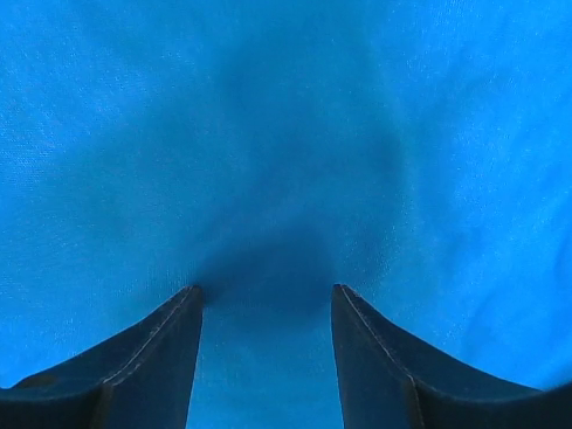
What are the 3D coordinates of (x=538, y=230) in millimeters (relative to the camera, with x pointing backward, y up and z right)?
(-153, -6, 83)

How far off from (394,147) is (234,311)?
0.073 metres

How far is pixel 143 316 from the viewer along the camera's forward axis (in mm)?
149

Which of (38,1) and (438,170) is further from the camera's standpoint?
(438,170)

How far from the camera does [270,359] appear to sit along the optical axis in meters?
0.163

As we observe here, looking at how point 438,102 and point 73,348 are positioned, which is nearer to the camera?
point 438,102

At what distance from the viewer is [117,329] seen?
0.150 meters

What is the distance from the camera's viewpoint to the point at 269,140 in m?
0.129

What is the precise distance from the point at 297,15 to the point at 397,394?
0.091 metres

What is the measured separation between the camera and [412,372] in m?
0.079

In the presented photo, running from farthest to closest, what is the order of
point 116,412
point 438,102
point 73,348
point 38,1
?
1. point 73,348
2. point 438,102
3. point 38,1
4. point 116,412

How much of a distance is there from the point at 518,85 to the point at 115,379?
12.6 centimetres

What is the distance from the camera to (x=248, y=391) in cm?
16.9

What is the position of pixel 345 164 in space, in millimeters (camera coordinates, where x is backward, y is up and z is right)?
(-134, 14, 17)

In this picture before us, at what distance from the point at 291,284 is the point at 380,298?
3.2cm

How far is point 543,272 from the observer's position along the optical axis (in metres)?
0.162

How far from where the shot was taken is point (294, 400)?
0.174m

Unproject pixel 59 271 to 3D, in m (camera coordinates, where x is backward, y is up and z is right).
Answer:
(-0.138, -0.018, -0.070)

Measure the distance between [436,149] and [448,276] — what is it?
0.153 ft

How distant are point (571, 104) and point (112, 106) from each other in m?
0.128

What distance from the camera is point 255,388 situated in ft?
0.552

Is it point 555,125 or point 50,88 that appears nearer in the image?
point 50,88

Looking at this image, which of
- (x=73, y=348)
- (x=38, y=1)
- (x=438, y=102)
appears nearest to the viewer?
(x=38, y=1)
